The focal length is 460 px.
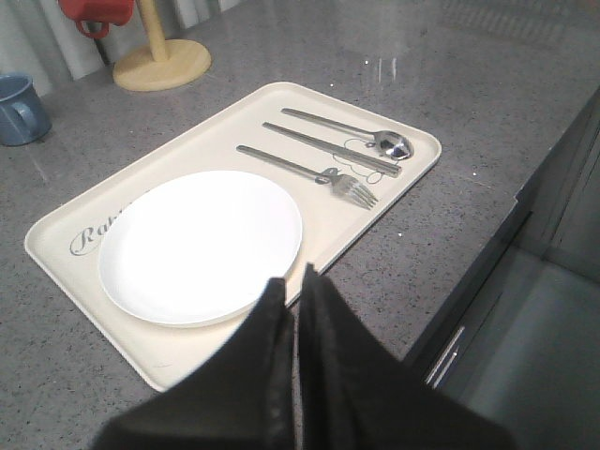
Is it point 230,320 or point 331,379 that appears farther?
point 230,320

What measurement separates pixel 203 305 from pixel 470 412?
0.341 m

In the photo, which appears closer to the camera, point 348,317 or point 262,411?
point 262,411

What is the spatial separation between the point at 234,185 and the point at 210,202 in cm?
3.0

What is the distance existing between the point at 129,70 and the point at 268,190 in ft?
1.268

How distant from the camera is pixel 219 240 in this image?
437 millimetres

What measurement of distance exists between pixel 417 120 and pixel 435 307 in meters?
0.266

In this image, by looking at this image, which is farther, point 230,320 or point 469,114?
point 469,114

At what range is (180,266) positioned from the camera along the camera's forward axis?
0.418 m

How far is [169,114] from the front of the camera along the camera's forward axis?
624mm

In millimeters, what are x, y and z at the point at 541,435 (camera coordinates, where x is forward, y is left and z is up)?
(1046, -544, -523)

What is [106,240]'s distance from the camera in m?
0.429

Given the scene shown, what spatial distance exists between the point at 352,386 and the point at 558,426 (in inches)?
48.92

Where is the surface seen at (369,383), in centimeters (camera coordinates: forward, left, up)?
(7.0, -1.1, -2.7)

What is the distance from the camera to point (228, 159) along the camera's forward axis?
53.5cm

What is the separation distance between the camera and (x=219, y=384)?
69 millimetres

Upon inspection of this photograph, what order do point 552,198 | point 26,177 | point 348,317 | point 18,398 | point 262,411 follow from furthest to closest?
point 552,198, point 26,177, point 18,398, point 348,317, point 262,411

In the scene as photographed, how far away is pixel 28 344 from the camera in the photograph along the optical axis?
1.241 ft

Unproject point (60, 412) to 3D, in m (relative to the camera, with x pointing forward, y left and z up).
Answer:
(0.334, 0.173, -0.150)

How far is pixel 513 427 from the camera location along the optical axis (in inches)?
41.96

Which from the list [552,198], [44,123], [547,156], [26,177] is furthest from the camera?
[552,198]

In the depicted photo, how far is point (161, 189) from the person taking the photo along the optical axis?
0.475 meters

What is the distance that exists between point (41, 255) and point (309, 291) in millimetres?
418
